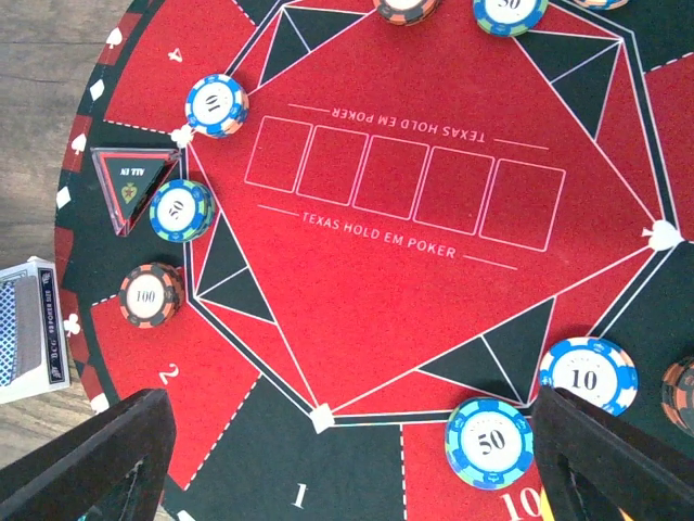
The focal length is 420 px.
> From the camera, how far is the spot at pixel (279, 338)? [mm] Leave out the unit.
255
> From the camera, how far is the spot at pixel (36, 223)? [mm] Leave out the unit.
316
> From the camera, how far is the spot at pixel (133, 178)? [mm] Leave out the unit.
290
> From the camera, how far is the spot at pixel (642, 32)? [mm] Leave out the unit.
224
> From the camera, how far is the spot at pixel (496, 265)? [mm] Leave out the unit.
229
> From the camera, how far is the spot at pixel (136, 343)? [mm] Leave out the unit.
279
